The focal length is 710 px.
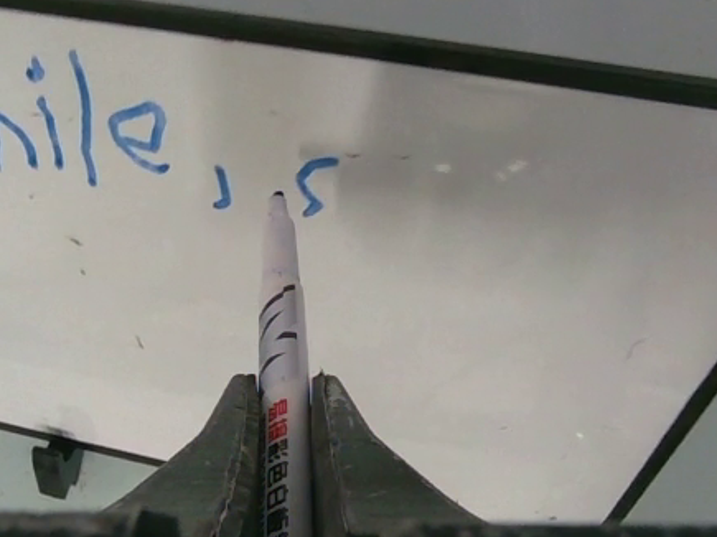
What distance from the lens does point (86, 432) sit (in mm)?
304

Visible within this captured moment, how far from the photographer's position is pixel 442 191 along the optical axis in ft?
0.643

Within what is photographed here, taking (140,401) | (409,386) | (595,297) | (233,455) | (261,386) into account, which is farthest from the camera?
(140,401)

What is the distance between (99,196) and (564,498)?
204mm

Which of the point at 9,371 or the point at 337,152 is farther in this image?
the point at 9,371

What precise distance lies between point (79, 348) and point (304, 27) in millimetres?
159

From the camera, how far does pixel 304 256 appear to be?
0.218 m

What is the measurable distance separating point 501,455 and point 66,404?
181 mm

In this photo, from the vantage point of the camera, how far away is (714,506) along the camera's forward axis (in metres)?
0.322

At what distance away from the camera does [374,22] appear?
1.182 ft

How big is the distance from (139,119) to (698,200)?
14.7 centimetres

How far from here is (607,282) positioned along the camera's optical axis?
20.7 cm

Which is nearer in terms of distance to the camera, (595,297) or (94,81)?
(94,81)

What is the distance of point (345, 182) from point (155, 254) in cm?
7.1

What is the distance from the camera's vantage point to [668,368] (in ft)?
0.734

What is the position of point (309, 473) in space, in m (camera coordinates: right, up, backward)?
(-0.007, -0.029, -0.097)

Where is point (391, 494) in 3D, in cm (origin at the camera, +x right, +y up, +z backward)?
(0.4, -2.7, -8.2)

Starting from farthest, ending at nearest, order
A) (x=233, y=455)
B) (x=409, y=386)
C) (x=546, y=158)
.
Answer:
(x=409, y=386) > (x=546, y=158) > (x=233, y=455)

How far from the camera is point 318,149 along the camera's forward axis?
0.632ft

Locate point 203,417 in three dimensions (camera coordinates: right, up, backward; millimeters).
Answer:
(-64, -61, -282)

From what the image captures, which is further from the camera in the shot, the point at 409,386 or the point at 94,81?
the point at 409,386

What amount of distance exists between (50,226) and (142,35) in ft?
0.264

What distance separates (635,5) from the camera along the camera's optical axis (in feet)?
1.170
